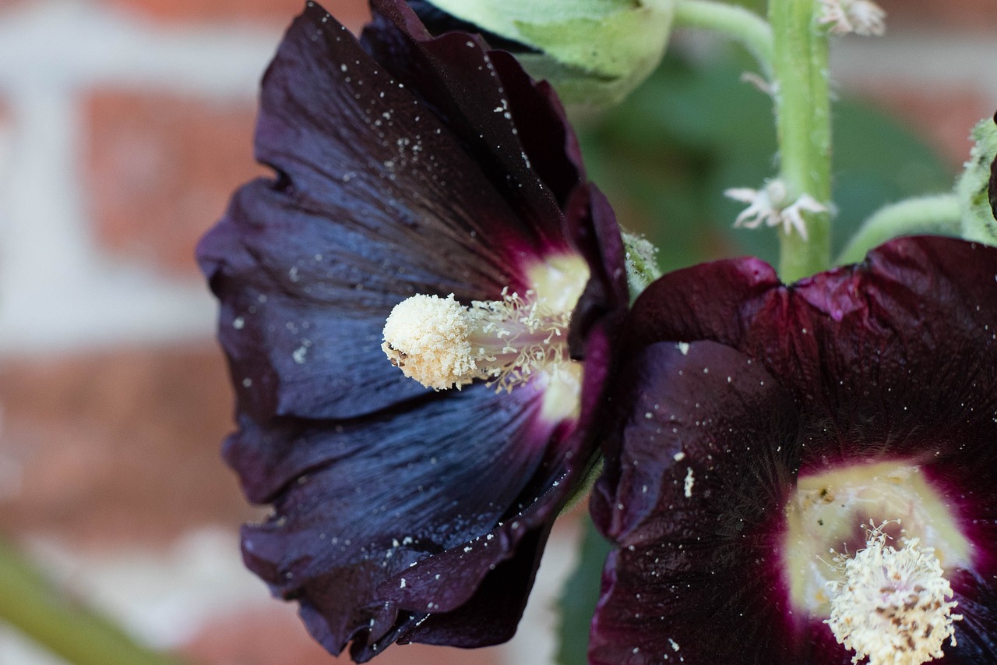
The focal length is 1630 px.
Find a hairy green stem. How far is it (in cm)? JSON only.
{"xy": [904, 224], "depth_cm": 24.3}
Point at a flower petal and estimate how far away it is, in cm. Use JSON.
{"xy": [694, 512], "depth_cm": 19.9}
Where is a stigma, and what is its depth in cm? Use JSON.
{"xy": [477, 338], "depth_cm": 24.9}
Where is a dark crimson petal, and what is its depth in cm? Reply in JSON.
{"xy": [384, 498], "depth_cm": 24.6}
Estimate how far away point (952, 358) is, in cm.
20.0
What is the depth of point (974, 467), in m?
0.22
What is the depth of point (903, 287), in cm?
19.8
